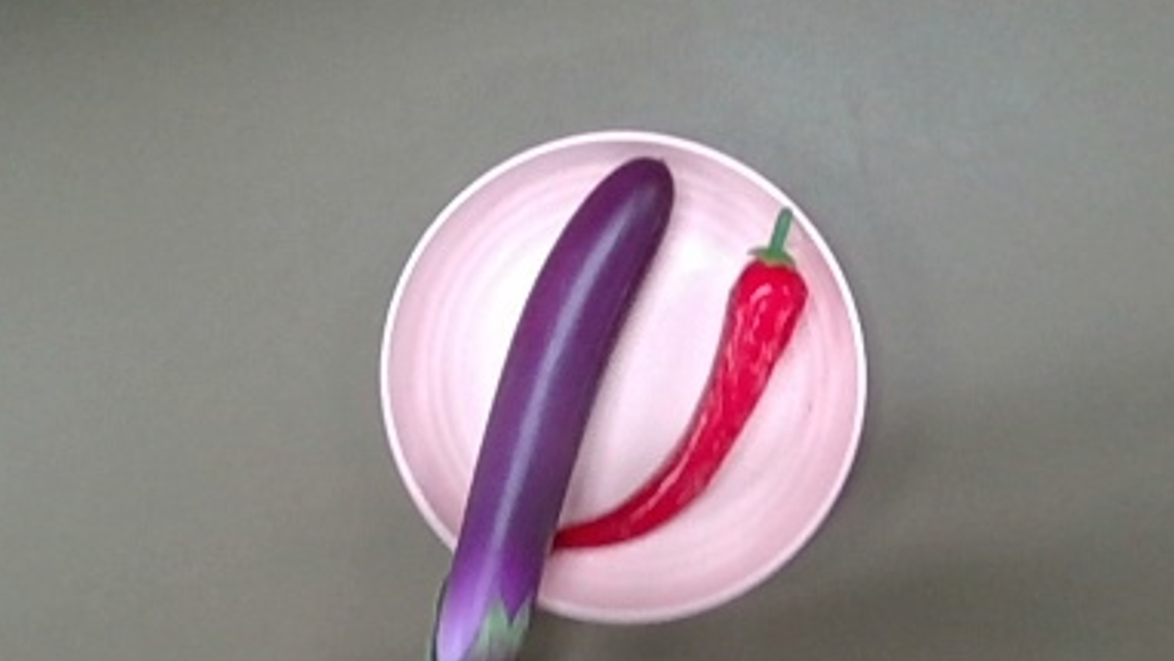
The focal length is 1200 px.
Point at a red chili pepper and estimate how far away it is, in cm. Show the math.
Location: (714, 416)
Edges: (609, 546), (799, 270)
Apparent span = √((799 - 609)² + (546 - 270)²) = 335 px
Actual span ≈ 13.8 cm
Depth = focal length × actual span / apparent span = 1200 × 13.8 / 335 = 49.4 cm
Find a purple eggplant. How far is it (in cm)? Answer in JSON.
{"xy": [551, 404], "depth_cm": 46.4}
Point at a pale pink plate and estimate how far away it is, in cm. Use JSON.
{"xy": [431, 324], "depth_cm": 49.8}
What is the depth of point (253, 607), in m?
0.540
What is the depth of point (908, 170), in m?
0.480
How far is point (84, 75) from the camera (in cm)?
52.5
